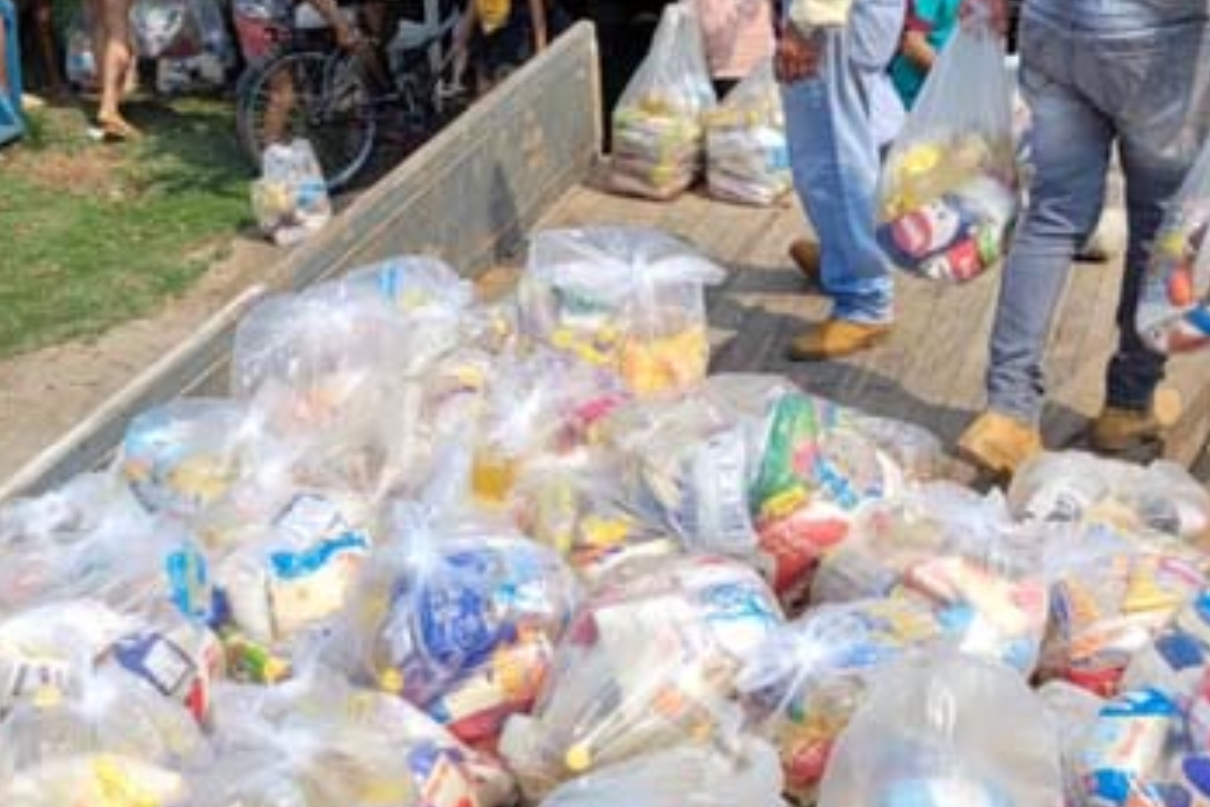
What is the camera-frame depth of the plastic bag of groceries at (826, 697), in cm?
271.1
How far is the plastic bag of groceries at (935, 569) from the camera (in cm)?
306.8
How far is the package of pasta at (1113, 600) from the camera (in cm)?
301.4
